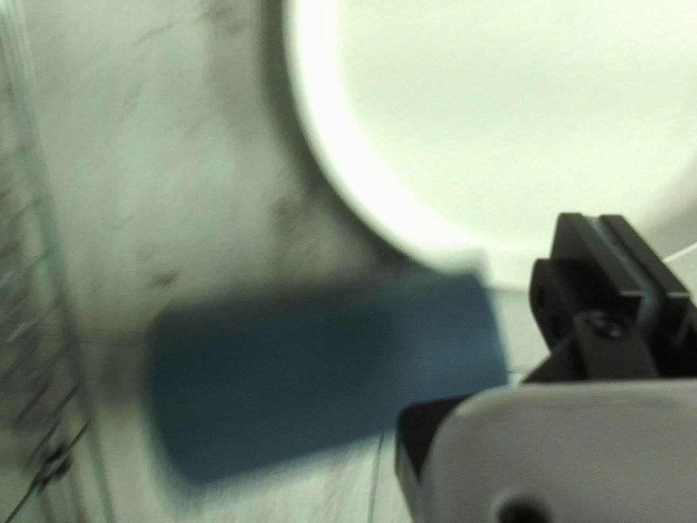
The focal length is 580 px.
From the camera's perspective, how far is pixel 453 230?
306mm

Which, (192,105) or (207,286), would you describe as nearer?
(192,105)

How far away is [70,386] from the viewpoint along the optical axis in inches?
13.86

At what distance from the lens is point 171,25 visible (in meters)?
0.275

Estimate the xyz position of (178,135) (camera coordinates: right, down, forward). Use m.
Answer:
(-0.086, -0.064, 0.294)

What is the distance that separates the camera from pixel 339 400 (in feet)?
0.810

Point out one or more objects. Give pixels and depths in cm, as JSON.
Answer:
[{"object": "cup", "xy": [330, 382], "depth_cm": 24.6}]

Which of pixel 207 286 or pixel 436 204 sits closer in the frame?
pixel 436 204

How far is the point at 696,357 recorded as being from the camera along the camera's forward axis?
109mm

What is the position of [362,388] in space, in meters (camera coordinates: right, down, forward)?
(0.006, 0.054, 0.246)

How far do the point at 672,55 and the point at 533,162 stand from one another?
0.079 meters

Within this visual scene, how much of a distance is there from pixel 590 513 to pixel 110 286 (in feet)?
1.011

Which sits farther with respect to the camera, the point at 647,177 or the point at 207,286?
the point at 207,286

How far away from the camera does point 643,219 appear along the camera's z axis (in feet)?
0.981

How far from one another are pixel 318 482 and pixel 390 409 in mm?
152

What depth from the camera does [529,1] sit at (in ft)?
0.866

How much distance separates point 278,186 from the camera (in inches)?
11.87

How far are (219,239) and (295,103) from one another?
8.5 centimetres
